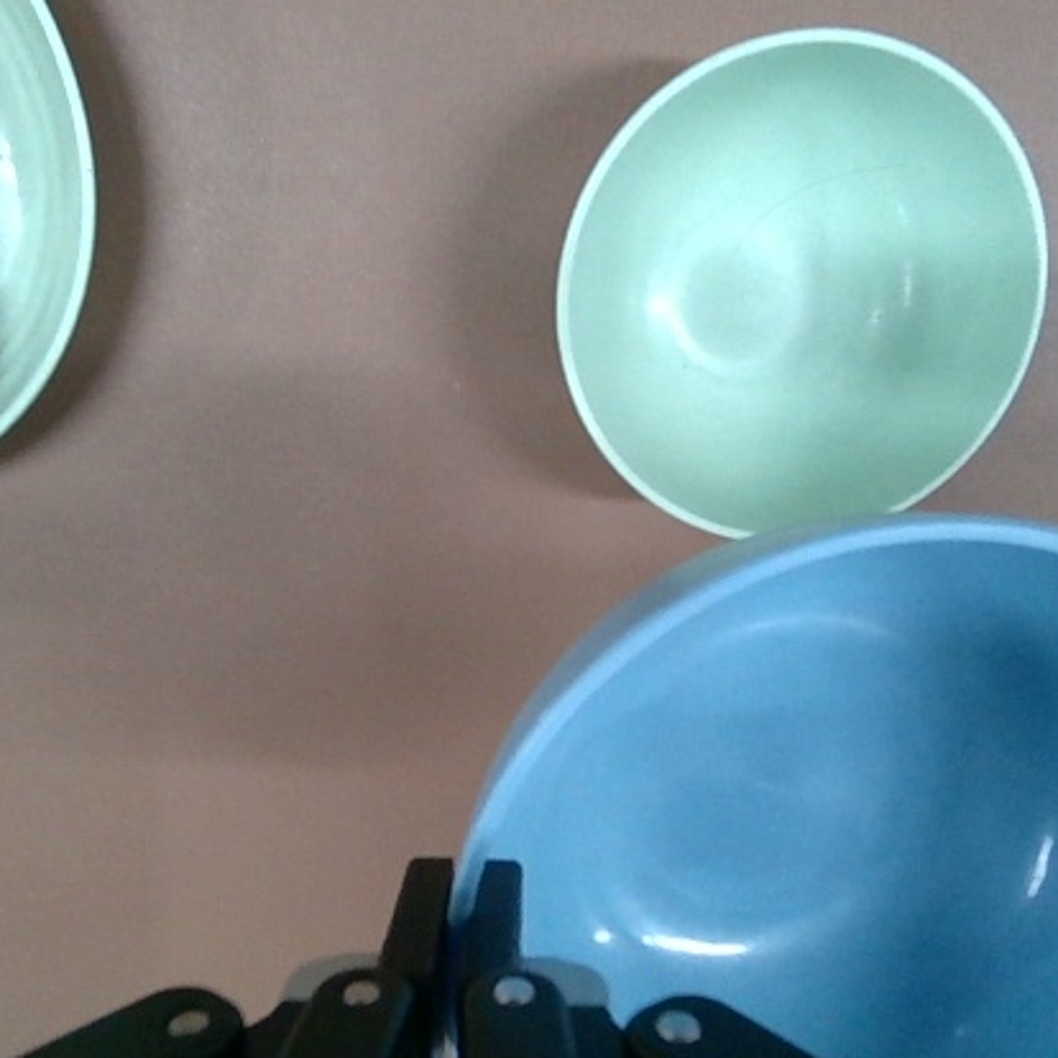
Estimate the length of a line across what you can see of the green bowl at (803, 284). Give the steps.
Real size ~ 13.3 cm
Edges: (558, 316), (1042, 240)
Size in the image = sqrt((1042 - 558)**2 + (316 - 240)**2) = 490 px
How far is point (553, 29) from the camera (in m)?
0.29
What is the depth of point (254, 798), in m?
0.37
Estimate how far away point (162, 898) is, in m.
0.38
